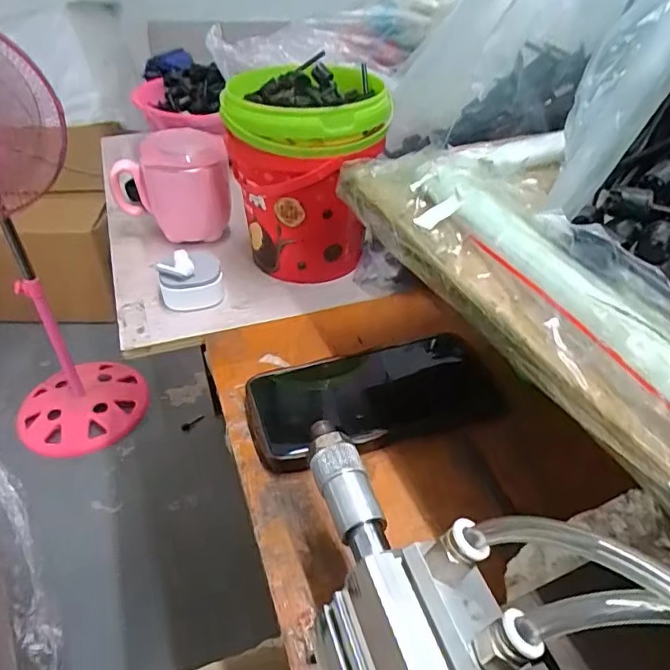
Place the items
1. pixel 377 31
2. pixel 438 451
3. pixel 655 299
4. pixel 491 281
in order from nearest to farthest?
pixel 655 299 < pixel 491 281 < pixel 438 451 < pixel 377 31

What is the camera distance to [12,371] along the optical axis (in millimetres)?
1589

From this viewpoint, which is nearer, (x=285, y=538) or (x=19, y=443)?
(x=285, y=538)

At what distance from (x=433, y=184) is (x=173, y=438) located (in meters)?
1.100

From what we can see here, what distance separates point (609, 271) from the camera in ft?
0.755

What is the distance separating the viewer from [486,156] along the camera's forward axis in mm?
319

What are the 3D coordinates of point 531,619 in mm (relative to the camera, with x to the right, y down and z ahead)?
(59, 86, 162)

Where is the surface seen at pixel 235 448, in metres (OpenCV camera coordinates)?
(-0.064, 0.073, 0.344)

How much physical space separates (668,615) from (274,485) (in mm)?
215

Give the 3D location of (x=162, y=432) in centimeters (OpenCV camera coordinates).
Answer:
(-41.3, 23.3, 126.6)

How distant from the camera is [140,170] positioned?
500 millimetres

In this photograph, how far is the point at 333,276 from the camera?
0.493 m

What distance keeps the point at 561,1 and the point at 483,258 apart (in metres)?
0.408

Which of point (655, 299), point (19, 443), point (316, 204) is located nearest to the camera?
point (655, 299)

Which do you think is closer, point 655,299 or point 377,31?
point 655,299

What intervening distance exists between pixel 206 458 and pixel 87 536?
0.283 metres

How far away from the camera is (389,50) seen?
65.4 cm

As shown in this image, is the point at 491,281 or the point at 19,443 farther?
the point at 19,443

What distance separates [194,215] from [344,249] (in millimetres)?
195

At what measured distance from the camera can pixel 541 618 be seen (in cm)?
16.2

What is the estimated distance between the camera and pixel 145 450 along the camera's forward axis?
123.1cm

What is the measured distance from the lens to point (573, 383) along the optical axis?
0.200 metres

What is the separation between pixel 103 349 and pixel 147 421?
1.597 feet
